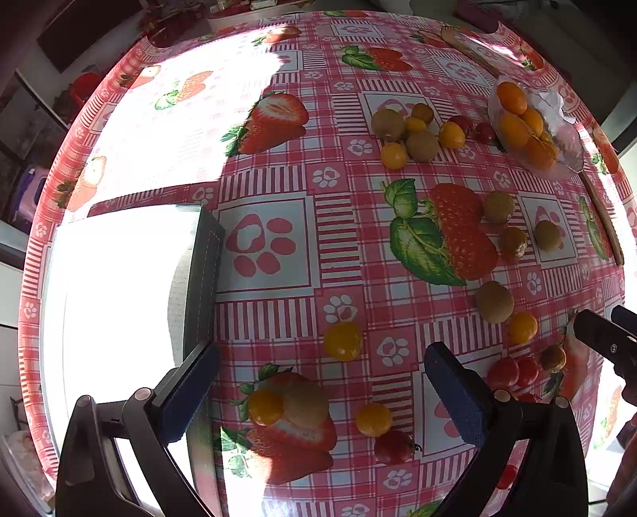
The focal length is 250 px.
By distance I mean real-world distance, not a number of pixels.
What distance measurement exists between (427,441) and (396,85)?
315 mm

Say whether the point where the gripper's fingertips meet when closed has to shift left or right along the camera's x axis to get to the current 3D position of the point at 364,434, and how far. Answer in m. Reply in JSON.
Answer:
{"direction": "right", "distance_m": 0.025}

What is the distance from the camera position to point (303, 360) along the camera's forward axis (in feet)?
0.45

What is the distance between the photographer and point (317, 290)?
0.486 feet

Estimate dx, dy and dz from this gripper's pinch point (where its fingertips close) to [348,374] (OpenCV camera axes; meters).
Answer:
(0.017, 0.026, 0.004)

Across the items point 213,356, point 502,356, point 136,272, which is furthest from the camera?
point 136,272

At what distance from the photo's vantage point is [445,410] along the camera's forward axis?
0.407 feet

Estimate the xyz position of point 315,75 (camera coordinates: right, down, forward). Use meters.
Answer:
(-0.006, -0.213, 0.204)

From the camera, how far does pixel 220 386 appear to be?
0.14 metres

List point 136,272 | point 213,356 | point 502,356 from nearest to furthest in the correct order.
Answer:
point 213,356 → point 502,356 → point 136,272

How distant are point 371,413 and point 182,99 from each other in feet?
1.20

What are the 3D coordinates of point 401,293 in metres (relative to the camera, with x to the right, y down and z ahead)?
(0.050, 0.013, 0.145)

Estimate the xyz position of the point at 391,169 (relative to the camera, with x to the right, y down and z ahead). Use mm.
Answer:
(53, -76, 167)

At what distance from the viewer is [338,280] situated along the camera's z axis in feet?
0.49

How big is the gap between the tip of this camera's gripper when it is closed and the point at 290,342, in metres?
0.02

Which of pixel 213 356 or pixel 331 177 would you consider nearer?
pixel 213 356

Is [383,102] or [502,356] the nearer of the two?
[502,356]

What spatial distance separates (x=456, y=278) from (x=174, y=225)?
0.20 m

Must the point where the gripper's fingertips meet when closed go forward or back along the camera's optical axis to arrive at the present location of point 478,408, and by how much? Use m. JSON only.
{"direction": "back", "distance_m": 0.074}

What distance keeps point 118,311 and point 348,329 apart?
7.02 inches

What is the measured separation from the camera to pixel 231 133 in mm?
187

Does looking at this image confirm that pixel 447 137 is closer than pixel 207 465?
No

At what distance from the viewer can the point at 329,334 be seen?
130 millimetres

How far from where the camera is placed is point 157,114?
21.1cm

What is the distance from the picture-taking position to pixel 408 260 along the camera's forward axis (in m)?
0.15

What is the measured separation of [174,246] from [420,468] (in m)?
0.23

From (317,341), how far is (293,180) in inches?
4.42
